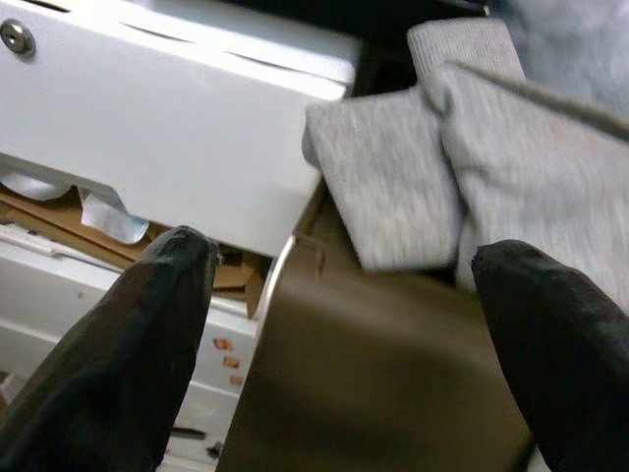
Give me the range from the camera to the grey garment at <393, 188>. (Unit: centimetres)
16cm
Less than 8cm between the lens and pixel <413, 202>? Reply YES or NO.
NO
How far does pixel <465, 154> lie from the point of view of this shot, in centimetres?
15cm
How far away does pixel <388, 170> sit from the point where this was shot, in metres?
0.16m
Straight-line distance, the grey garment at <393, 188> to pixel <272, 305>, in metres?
0.07m
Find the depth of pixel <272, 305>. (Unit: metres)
0.15m
